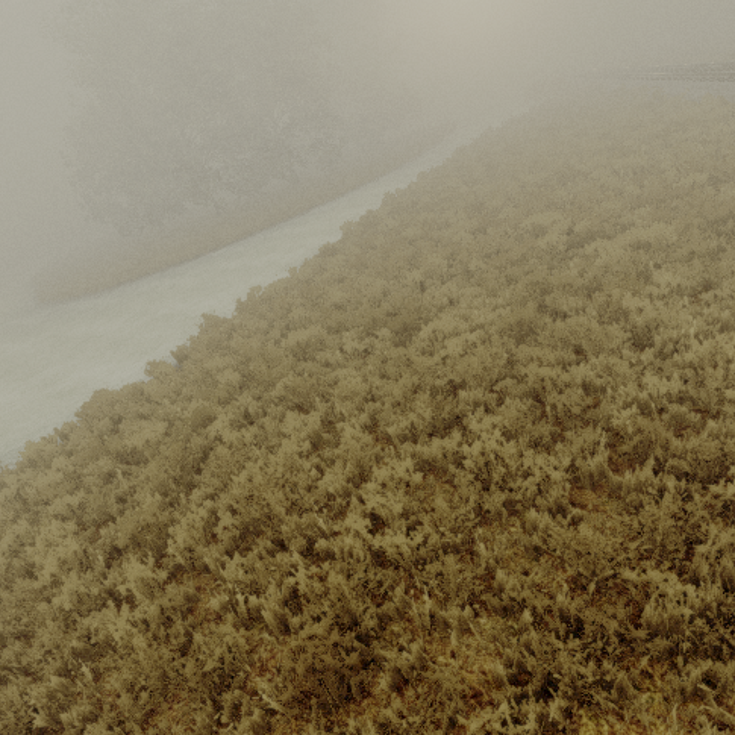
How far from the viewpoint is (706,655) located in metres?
3.56

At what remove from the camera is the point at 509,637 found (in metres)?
3.70

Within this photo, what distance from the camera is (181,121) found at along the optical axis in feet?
113

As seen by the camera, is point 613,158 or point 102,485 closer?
point 102,485

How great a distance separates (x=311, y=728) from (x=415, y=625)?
4.19ft

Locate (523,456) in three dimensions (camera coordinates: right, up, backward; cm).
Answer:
(171, -99, -533)

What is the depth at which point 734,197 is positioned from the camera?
9.51 meters

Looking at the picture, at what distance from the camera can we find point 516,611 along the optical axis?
4248 millimetres

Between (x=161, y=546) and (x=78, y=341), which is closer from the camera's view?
(x=161, y=546)

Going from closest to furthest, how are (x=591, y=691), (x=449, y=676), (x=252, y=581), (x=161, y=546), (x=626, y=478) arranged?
(x=591, y=691) < (x=449, y=676) < (x=626, y=478) < (x=252, y=581) < (x=161, y=546)

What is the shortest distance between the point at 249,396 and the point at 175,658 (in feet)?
15.5

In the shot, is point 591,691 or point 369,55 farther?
point 369,55

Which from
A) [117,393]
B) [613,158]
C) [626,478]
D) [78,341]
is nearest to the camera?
[626,478]

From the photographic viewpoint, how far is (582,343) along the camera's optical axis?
22.6 ft

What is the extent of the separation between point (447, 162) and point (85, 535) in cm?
2690

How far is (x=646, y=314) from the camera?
280 inches

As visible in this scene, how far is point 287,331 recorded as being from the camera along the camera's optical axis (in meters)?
11.7

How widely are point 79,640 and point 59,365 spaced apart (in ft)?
49.4

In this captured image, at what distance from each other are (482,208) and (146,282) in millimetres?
18777

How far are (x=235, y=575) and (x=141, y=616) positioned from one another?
39.5 inches
